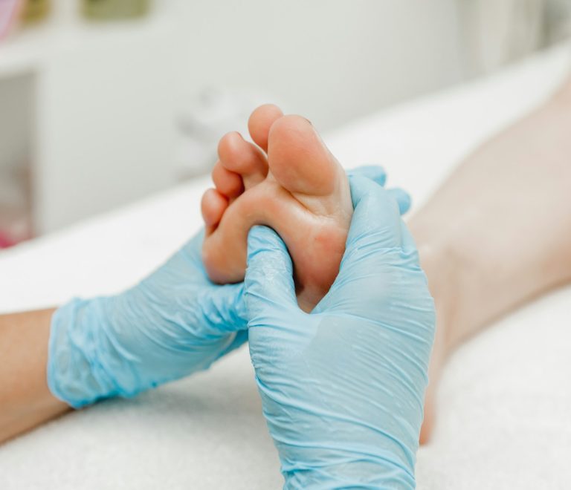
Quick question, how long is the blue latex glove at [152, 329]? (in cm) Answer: At its longest, the blue latex glove at [152, 329] measures roughly 23.5 cm.
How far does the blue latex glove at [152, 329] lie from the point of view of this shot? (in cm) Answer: Seen from the camera, the blue latex glove at [152, 329] lies at a depth of 65.5 cm.
